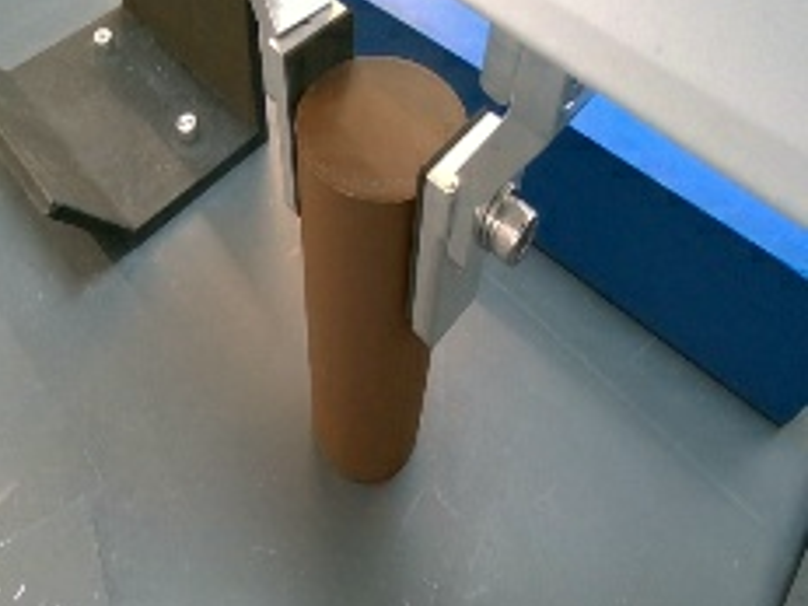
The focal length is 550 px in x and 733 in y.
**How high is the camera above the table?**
about 18.2cm

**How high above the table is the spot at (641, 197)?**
about 4.2cm

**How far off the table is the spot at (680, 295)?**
about 2.0cm

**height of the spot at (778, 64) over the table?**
about 15.2cm

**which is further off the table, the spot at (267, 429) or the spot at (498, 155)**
the spot at (498, 155)

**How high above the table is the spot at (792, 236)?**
about 4.9cm

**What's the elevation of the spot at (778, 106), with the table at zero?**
about 14.9cm

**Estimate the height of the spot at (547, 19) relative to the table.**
about 14.5cm

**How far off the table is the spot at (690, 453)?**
about 0.0cm

